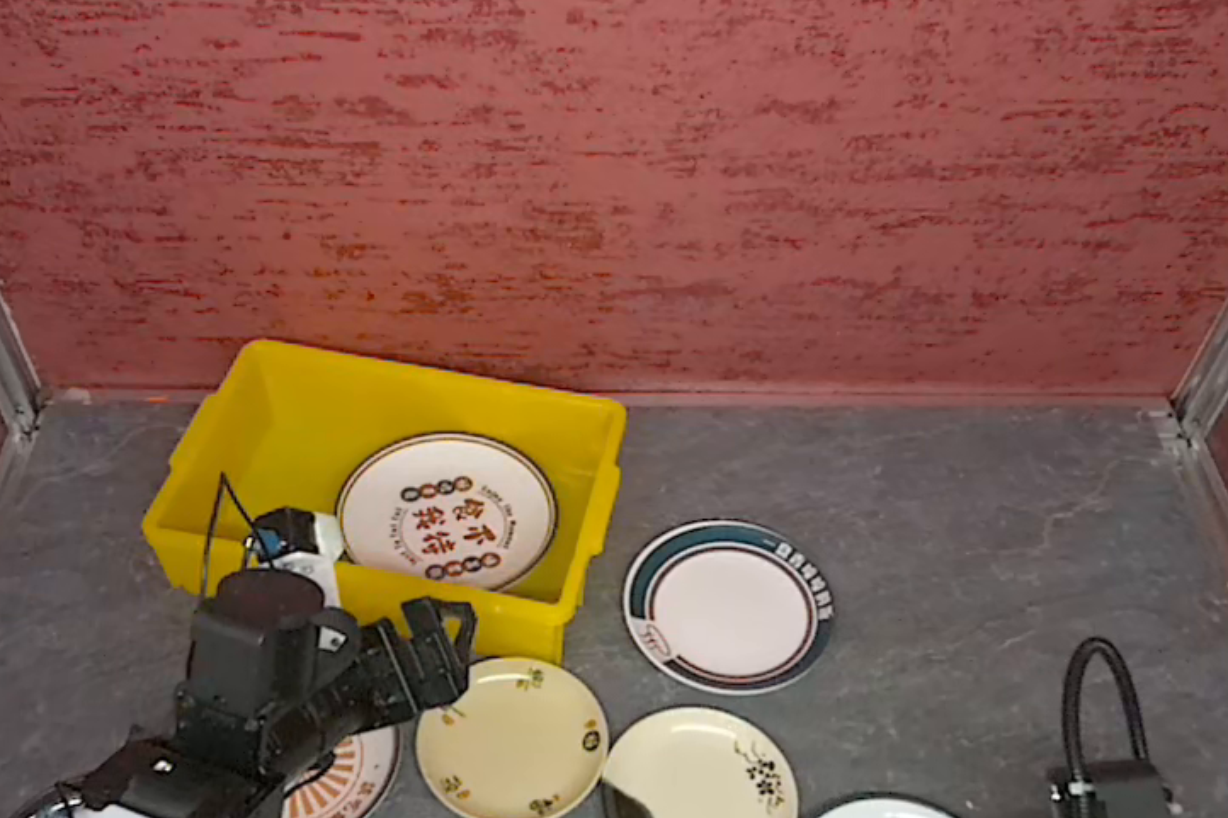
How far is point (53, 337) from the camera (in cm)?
122.9
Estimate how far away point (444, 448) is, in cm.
116.3
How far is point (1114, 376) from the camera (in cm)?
127.9
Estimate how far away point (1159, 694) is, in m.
1.041
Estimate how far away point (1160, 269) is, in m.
1.166
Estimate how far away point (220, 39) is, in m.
0.981
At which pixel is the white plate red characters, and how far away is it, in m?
(446, 509), 1.130 m
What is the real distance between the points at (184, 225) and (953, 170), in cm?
69.0
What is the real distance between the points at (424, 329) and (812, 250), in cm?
38.1
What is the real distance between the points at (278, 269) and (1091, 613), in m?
0.805
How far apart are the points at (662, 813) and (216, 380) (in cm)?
55.3
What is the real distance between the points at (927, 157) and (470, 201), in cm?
40.0
